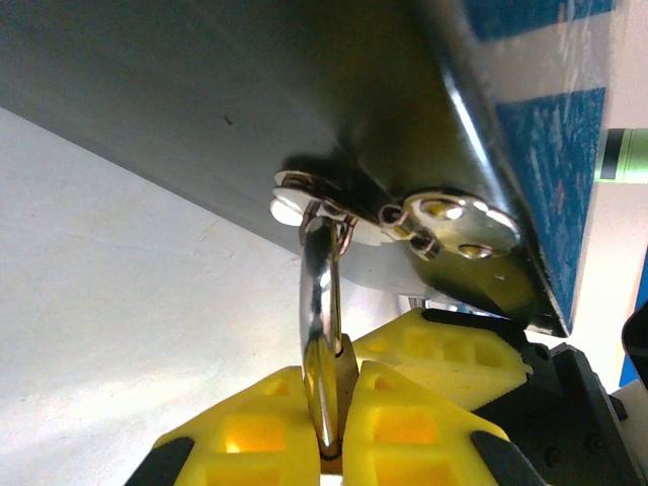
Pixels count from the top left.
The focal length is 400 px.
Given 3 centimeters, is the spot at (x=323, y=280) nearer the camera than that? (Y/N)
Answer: N
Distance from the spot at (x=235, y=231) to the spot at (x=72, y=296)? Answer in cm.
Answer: 4.9 centimeters
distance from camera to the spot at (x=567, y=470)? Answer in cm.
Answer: 12.2 centimeters
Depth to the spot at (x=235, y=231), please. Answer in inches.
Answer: 5.0 inches
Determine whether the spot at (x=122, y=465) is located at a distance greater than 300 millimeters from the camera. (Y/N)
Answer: N
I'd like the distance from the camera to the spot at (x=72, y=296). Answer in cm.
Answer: 9.2 centimeters
